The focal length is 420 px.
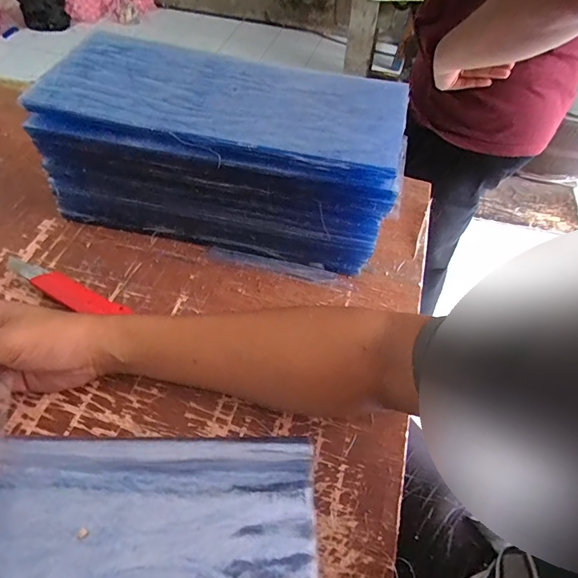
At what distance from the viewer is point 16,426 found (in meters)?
0.369

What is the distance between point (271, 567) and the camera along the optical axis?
319 mm

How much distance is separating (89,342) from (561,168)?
7.190 ft

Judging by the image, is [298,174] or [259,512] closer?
[259,512]

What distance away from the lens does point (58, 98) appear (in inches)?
16.48

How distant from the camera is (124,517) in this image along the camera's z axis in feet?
1.068

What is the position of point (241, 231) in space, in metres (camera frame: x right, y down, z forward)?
(-0.055, -0.066, 0.483)

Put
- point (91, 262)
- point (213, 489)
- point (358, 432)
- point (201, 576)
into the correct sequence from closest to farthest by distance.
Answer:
point (201, 576), point (213, 489), point (358, 432), point (91, 262)

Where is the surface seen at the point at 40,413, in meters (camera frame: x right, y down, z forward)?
(-0.225, 0.113, 0.378)

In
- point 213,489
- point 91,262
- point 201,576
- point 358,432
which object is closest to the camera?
point 201,576

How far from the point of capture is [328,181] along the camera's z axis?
1.305 ft

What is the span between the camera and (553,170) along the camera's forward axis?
192.2 centimetres

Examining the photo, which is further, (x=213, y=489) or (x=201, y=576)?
(x=213, y=489)

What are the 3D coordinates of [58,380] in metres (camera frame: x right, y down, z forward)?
(-0.204, 0.081, 0.372)

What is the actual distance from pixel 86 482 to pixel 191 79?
40.4 cm

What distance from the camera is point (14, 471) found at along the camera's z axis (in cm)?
33.1

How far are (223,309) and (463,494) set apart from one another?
1.265 ft

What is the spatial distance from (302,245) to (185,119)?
179 mm

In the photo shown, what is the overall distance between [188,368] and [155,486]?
97mm

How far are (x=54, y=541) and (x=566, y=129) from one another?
2.118m

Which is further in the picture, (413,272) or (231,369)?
(413,272)

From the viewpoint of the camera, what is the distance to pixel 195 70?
18.26 inches

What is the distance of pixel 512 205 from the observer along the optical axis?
1937 mm
